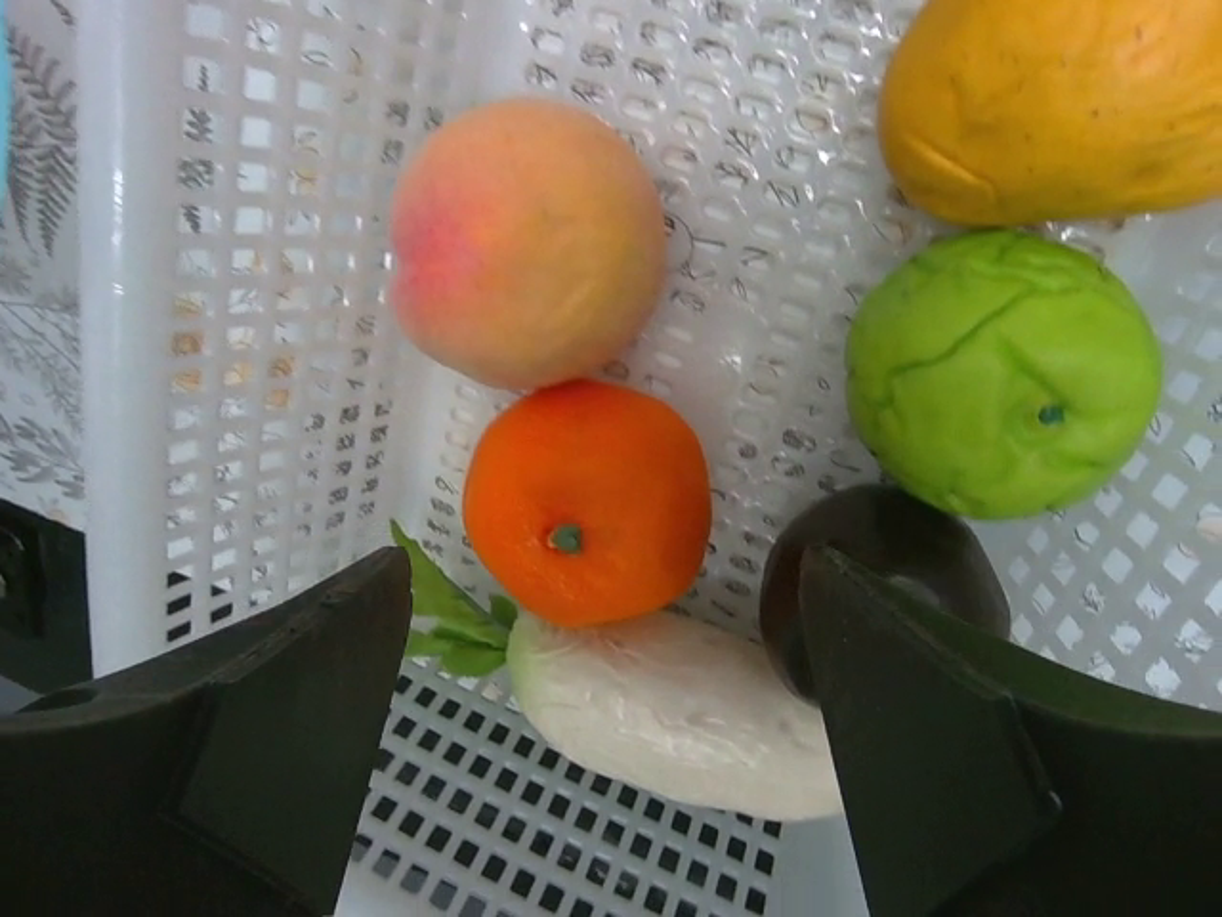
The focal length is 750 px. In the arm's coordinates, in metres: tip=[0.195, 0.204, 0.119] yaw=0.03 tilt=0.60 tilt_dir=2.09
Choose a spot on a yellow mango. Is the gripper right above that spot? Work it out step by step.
Yellow mango: pixel (1045, 109)
Going straight down, the gripper lands at: (672, 470)
Gap right in the picture ≈ 0.073 m
Gap up in the picture ≈ 0.084 m
Picture right, in the arm's axes = (cos(yaw), sin(yaw)) = (cos(0.03), sin(0.03)) = (1.000, 0.030)
Picture up, in the arm's axes = (-sin(yaw), cos(yaw)) = (-0.030, 1.000)
Move = gap right * picture right + gap up * picture up = 0.073 * (1.000, 0.030) + 0.084 * (-0.030, 1.000) = (0.070, 0.086) m
New position = tip + move = (0.195, 0.204) + (0.070, 0.086) = (0.265, 0.290) m
Length of the move = sqrt(0.070^2 + 0.086^2) = 0.111 m
Lined up (within 0.02 m)? 0.111 >= 0.02, so no
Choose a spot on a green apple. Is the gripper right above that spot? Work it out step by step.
Green apple: pixel (1007, 362)
Going straight down, the gripper lands at: (672, 470)
Gap right in the picture ≈ 0.072 m
Gap up in the picture ≈ 0.038 m
Picture right, in the arm's axes = (cos(yaw), sin(yaw)) = (cos(0.03), sin(0.03)) = (1.000, 0.030)
Picture up, in the arm's axes = (-sin(yaw), cos(yaw)) = (-0.030, 1.000)
Move = gap right * picture right + gap up * picture up = 0.072 * (1.000, 0.030) + 0.038 * (-0.030, 1.000) = (0.071, 0.040) m
New position = tip + move = (0.195, 0.204) + (0.071, 0.040) = (0.266, 0.244) m
Length of the move = sqrt(0.071^2 + 0.040^2) = 0.081 m
Lined up (within 0.02 m)? 0.081 >= 0.02, so no
